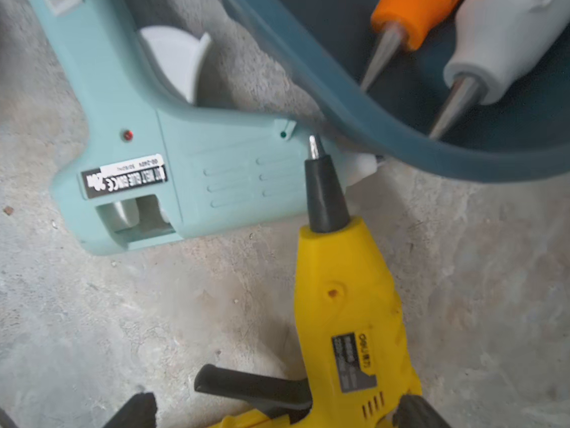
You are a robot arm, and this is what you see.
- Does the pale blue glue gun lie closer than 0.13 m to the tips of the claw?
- yes
